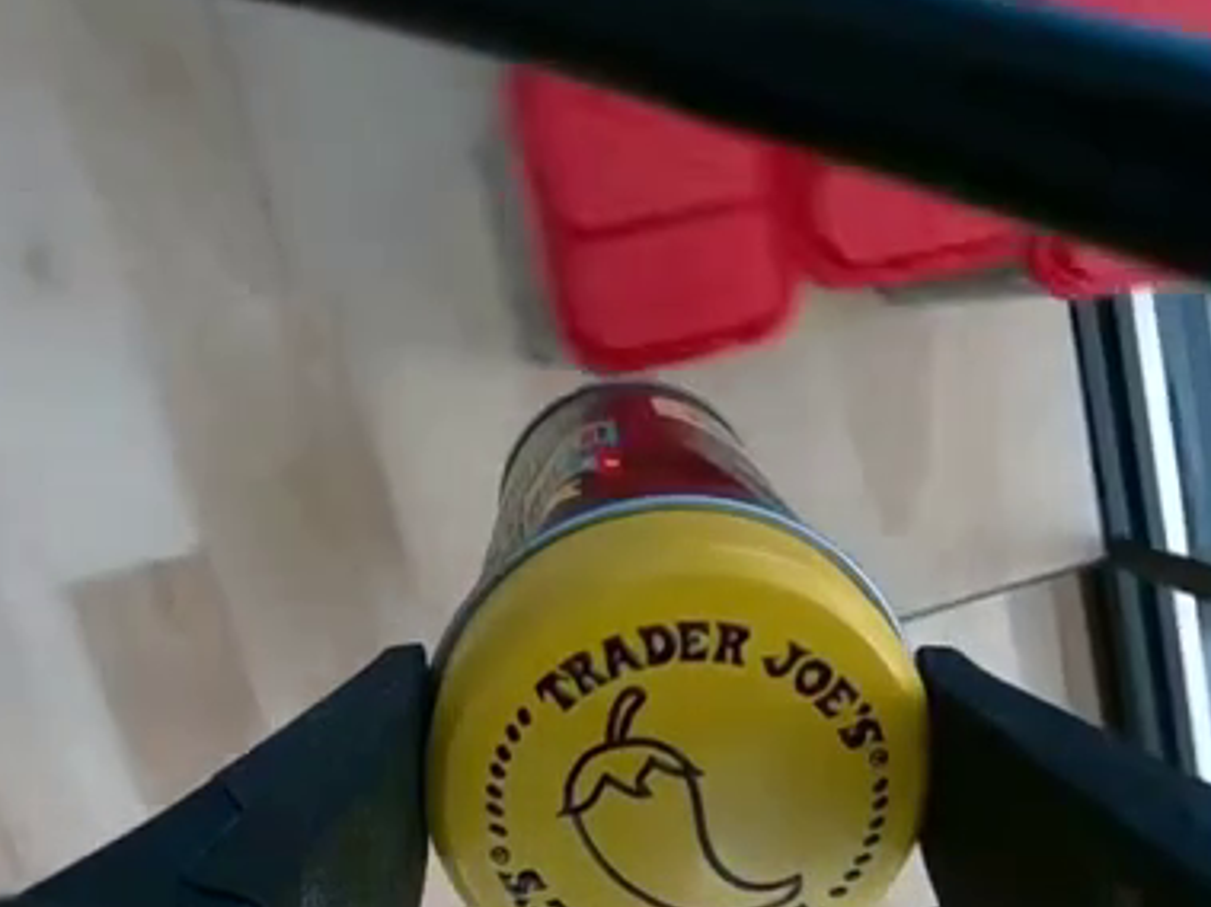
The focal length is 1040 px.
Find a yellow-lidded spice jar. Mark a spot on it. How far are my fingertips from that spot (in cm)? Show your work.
Where the fingertips would meet: pixel (674, 694), depth ≈ 10.9 cm
Yellow-lidded spice jar: pixel (675, 774), depth ≈ 9.5 cm
Forward = object depth − fingertip depth = 9.5 − 10.9 = -1.4 cm
Right of the fingertips ≈ -0.1 cm
Down from the fingertips ≈ 0.5 cm
Straight-line distance = √(forward² + right² + down²) = √((-1.4)² + (-0.1)² + 0.5²) = 1.5 cm
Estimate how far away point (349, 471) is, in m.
0.313
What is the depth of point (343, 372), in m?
0.308
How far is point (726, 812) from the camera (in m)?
0.096
